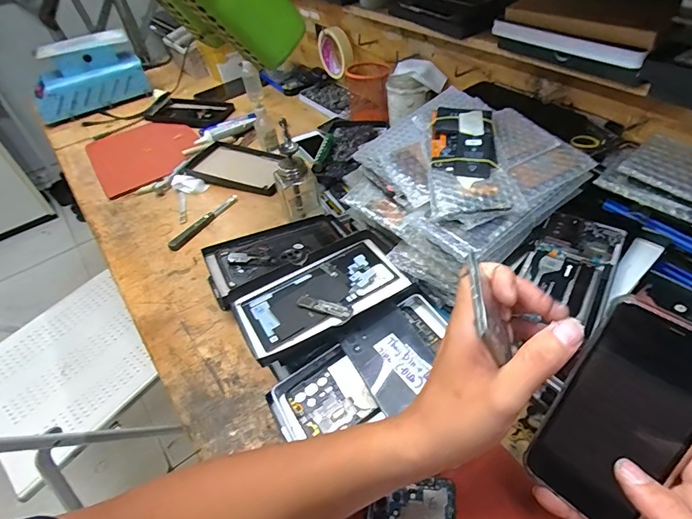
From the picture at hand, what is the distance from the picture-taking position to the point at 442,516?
32.3 cm

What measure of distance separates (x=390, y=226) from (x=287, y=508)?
27.1cm

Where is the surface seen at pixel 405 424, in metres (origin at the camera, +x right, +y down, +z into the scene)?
(0.040, 0.108, 0.269)

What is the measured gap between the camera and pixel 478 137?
409 millimetres

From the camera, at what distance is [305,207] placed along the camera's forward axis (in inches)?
23.32

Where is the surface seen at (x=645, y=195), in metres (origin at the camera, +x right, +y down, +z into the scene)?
(0.297, -0.063, 0.390)

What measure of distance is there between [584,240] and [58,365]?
927mm

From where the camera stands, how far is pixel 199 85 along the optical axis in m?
1.035

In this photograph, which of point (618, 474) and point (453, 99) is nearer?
point (618, 474)

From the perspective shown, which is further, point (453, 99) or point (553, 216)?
point (453, 99)

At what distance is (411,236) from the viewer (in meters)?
0.428

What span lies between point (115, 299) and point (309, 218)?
57.3cm

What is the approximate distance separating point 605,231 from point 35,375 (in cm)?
97.6

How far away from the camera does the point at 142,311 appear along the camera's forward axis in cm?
53.0

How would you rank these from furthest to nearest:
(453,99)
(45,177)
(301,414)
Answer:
(45,177)
(453,99)
(301,414)

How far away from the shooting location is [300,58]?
96.9 cm

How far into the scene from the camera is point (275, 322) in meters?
0.431

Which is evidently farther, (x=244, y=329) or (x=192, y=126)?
(x=192, y=126)

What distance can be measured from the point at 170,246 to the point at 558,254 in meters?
0.507

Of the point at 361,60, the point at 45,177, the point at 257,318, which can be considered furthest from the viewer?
the point at 45,177

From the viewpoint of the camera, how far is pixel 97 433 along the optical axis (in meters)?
0.703

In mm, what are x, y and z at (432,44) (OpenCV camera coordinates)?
(141, -345, 655)

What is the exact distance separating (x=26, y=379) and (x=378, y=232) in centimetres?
75.0
